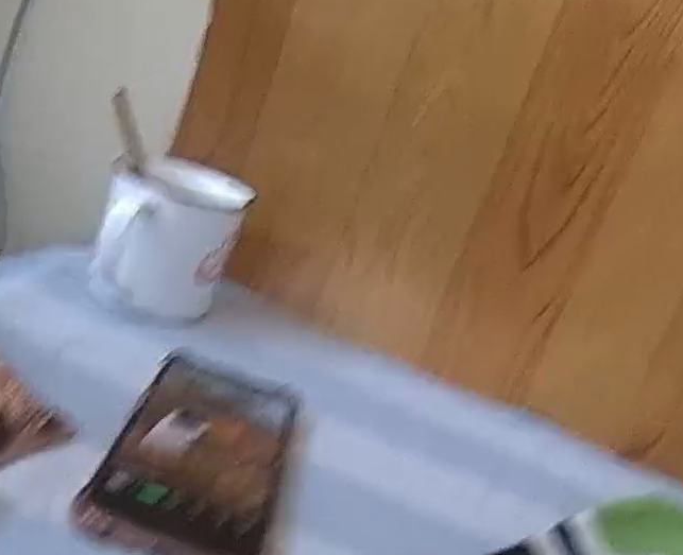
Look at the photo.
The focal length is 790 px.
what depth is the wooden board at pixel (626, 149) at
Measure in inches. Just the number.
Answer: 21.2
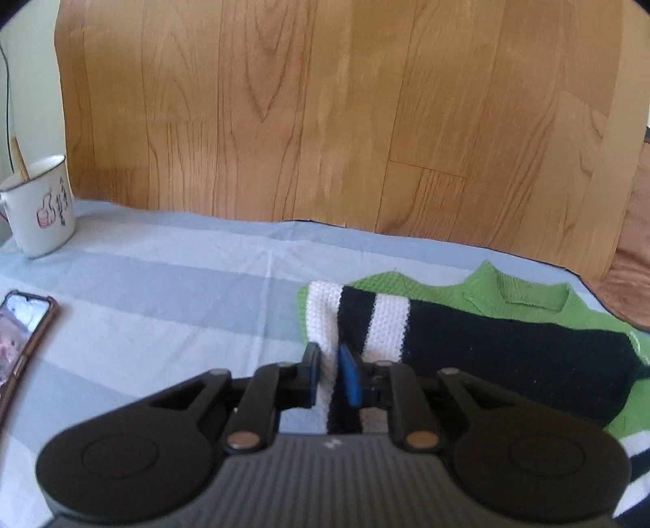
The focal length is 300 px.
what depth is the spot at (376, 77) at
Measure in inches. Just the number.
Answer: 8.7
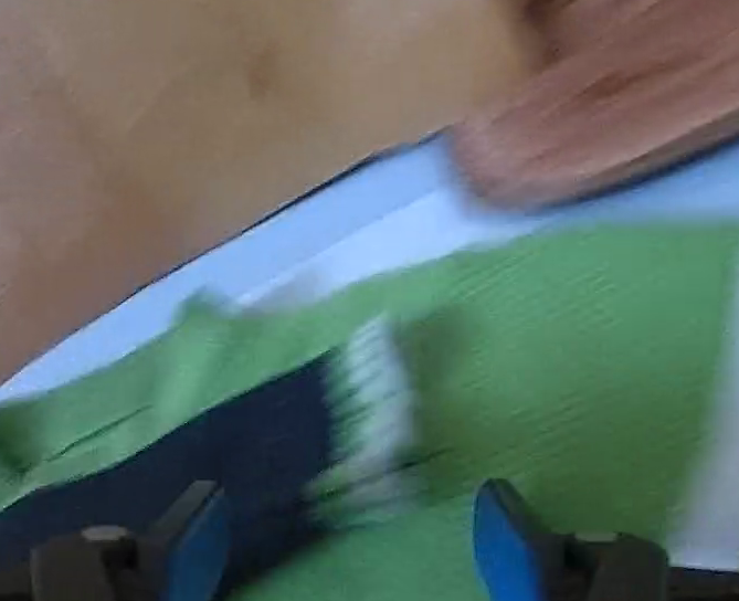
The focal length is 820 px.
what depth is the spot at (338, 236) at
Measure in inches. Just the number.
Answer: 11.5
